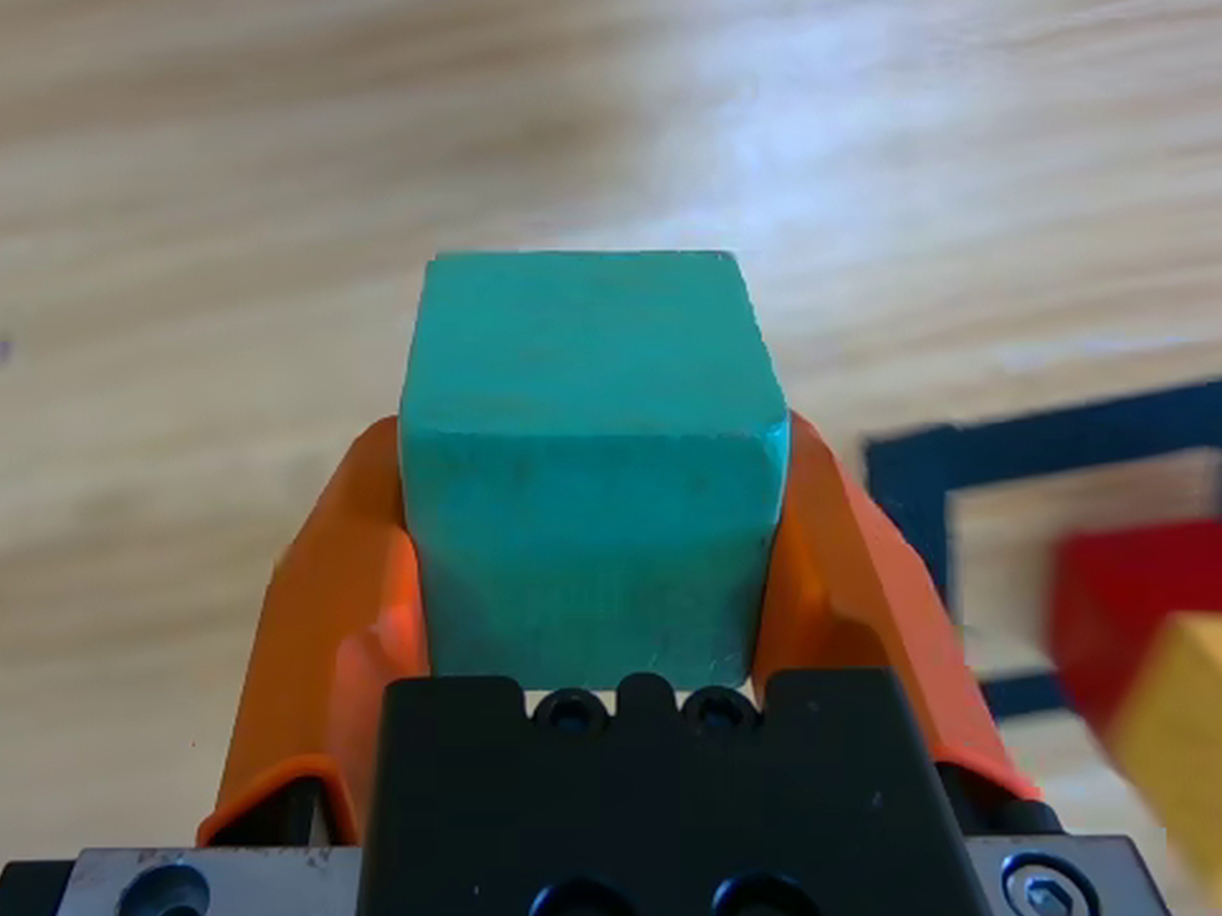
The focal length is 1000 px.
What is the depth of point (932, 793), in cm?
6.9
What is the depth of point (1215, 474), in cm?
23.2
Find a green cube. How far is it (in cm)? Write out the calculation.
Pixel: (588, 461)
Edge pixels: (401, 470), (788, 470)
Size in pixels = 788 - 401 = 387 px
Actual size ≈ 4.0 cm
Distance = focal length * actual size / size in pixels = 1000 * 4.0 / 387 = 10.3 cm
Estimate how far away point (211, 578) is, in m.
0.254
